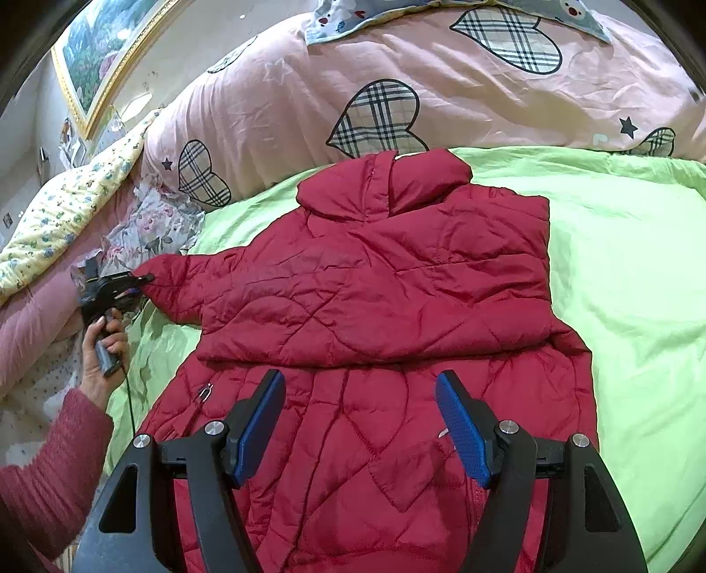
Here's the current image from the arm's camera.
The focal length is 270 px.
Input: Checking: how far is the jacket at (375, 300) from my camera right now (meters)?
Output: 0.257 m
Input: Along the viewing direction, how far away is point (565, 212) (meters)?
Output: 0.276 m
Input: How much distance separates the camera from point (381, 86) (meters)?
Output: 0.352 m
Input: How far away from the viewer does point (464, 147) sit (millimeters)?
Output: 396 mm
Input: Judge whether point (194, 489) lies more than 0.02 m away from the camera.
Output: yes
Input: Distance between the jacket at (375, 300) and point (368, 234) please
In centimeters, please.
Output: 8.7 cm
